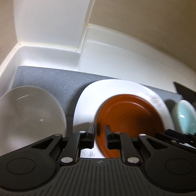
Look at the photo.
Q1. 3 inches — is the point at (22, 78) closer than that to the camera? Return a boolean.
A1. false

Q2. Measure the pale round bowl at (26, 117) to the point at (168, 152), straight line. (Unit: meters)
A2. 0.188

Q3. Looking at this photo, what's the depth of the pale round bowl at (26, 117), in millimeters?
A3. 152

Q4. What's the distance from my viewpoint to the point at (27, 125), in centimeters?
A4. 15.2

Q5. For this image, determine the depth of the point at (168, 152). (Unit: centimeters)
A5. 5.7

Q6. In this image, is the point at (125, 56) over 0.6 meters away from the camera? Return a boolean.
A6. false

